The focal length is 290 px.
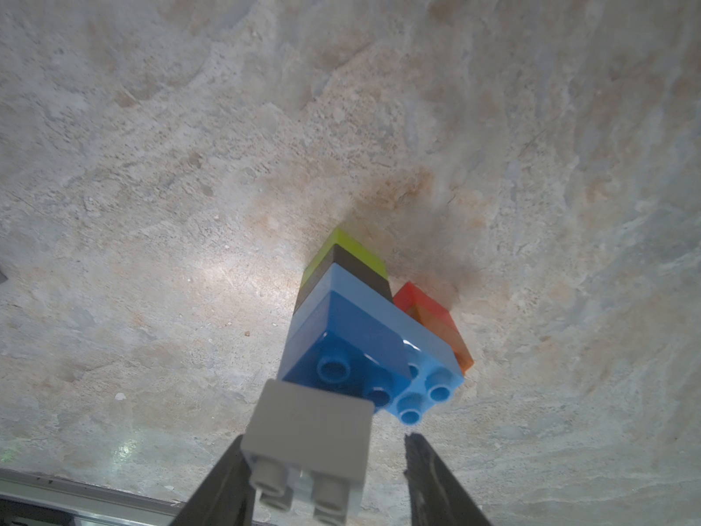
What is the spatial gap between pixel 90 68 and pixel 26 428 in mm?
281

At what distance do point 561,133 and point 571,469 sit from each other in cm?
24.1

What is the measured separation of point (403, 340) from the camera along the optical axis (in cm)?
11.4

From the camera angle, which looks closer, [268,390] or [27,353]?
[268,390]

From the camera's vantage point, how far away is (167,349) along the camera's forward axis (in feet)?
0.617

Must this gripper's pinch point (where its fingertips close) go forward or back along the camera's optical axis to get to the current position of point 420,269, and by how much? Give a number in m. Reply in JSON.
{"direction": "forward", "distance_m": 0.075}

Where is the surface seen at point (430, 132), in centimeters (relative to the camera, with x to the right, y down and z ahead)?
(3.5, -5.5, 13.9)

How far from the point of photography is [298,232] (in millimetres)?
157

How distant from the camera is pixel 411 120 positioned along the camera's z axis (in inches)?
5.40

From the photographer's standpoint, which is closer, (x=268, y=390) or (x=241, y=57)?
(x=268, y=390)

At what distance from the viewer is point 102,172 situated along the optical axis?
142mm

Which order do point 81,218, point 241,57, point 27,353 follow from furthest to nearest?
1. point 27,353
2. point 81,218
3. point 241,57

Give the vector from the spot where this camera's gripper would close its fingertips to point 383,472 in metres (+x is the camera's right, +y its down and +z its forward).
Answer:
(0.034, 0.109, 0.150)

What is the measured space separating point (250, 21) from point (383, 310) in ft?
0.400

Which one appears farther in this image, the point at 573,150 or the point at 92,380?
the point at 92,380

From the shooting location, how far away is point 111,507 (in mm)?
266

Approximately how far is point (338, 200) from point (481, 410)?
0.565 feet

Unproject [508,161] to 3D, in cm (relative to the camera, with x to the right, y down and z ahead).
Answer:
(7.3, -4.3, 14.5)

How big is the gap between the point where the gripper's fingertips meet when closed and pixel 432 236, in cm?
10.7

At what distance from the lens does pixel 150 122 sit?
0.134m

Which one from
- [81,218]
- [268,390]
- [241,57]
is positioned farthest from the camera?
[81,218]

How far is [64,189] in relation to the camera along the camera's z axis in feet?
0.474

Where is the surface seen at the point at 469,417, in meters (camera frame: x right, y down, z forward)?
(0.085, 0.104, 0.215)

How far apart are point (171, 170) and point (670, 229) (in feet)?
0.820

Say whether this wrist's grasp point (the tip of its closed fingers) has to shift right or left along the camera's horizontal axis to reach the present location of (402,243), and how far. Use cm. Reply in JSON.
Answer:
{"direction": "right", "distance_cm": 3.4}

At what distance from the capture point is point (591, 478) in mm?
244

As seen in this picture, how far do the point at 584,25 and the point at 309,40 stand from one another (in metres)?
0.107
